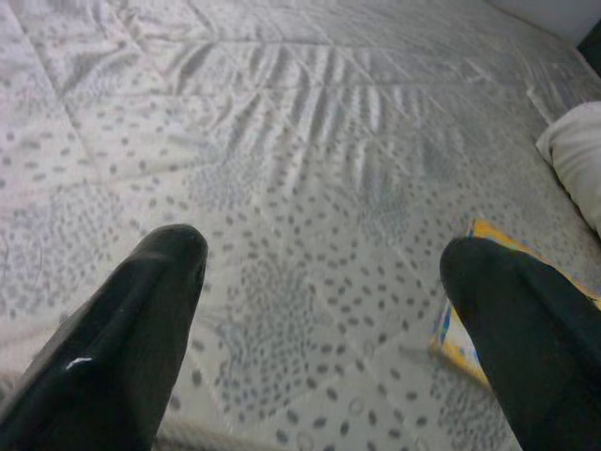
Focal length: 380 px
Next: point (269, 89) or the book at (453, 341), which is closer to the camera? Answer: book at (453, 341)
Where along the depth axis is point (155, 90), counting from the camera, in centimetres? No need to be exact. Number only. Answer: 38
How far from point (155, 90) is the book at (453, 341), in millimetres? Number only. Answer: 366
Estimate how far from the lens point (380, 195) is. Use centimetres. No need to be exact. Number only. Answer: 40
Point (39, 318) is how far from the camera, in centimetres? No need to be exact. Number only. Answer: 22
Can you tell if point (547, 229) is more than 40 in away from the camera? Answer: no
